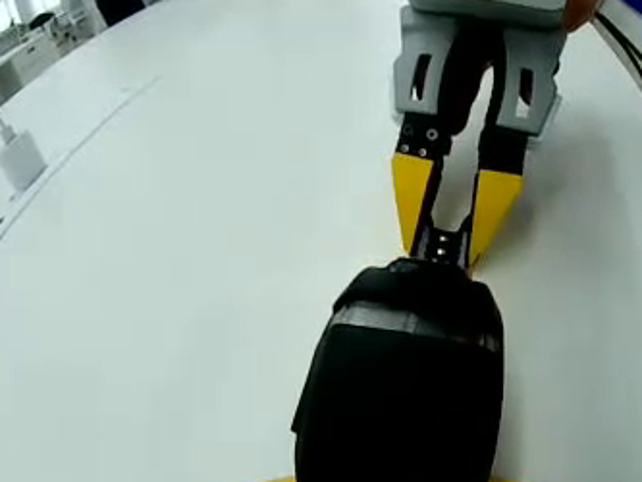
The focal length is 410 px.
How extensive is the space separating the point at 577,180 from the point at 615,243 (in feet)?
0.197

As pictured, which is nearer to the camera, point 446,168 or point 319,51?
point 446,168

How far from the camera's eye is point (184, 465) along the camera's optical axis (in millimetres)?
149

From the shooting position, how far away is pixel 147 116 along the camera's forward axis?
1.299 feet

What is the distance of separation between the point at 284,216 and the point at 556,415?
181 mm

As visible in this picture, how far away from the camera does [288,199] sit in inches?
10.06

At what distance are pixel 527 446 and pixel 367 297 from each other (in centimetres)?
10.7

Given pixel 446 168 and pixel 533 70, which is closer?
pixel 533 70

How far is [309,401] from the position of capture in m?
0.074

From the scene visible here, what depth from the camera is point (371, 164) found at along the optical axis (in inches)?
10.55

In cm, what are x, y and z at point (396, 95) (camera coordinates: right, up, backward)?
(3.5, 7.5, -19.7)

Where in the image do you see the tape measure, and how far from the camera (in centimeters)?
(396, 413), 7.0 centimeters

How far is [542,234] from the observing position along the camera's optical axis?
0.205m

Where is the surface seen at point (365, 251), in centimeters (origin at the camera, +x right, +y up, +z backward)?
(2.3, -0.6, -21.5)

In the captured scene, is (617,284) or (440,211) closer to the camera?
(617,284)

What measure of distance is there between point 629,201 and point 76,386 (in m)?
0.357

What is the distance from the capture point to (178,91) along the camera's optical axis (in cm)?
42.7

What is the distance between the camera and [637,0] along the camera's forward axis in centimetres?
195.5
